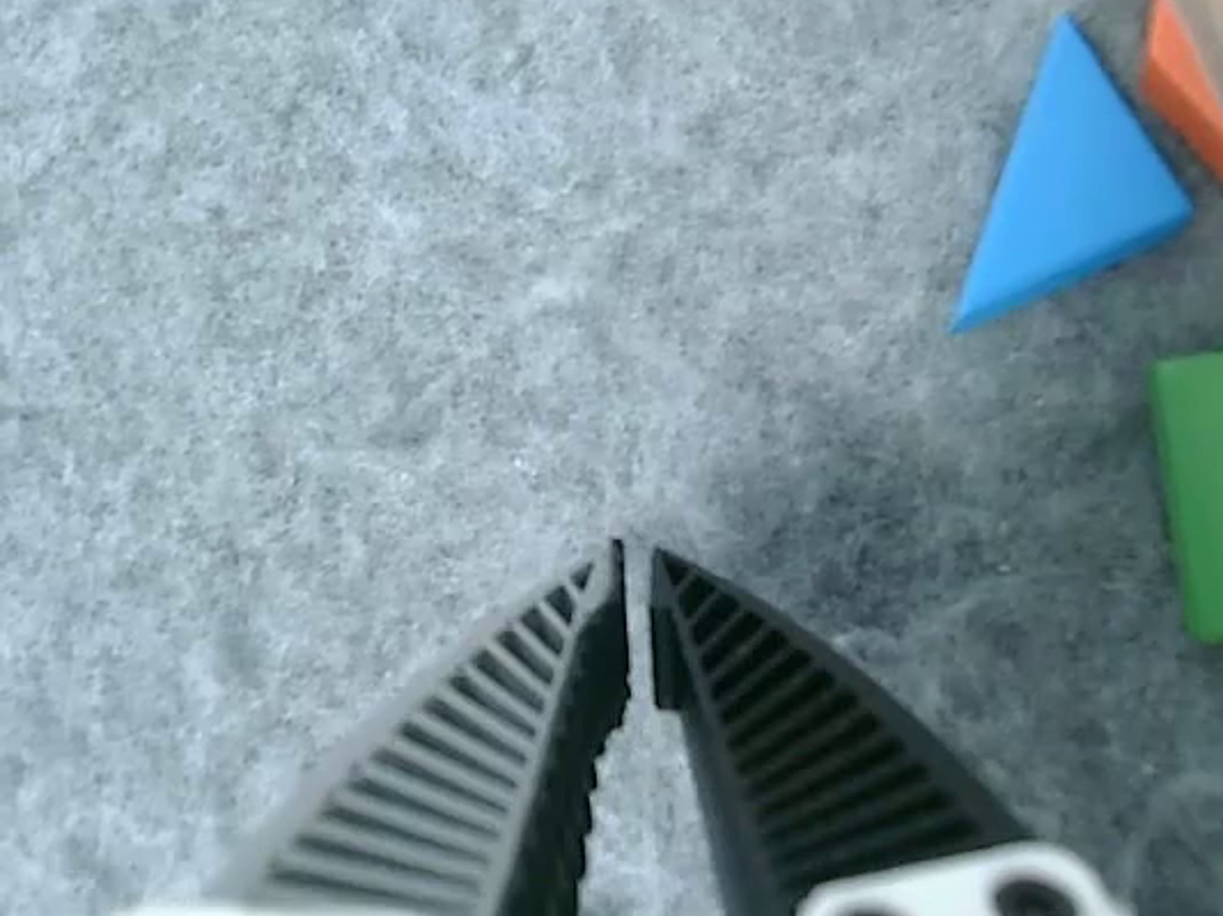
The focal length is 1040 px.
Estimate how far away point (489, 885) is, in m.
0.079
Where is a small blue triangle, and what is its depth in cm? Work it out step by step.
Position in the image: (1088, 196)
Edge pixels: (1004, 172), (1172, 232)
Span in pixels = √((1172 − 1004)² + (232 − 172)²) = 178 px
Physical span ≈ 2.1 cm
Depth = focal length × physical span / span in pixels = 1040 × 2.1 / 178 = 12.3 cm
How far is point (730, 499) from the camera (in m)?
0.142
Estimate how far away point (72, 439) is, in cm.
17.1
